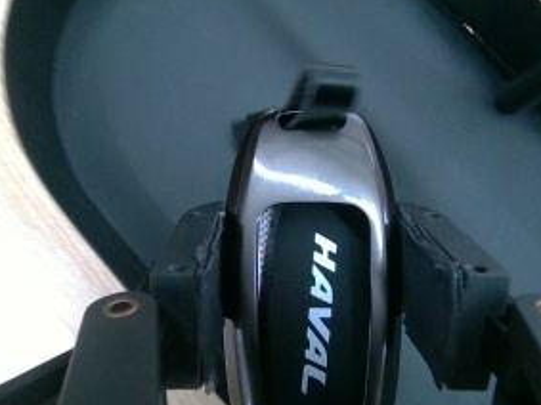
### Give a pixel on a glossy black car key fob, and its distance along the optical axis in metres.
x=310, y=277, 0.088 m

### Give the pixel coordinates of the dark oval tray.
x=159, y=88

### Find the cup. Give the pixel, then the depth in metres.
not in the image

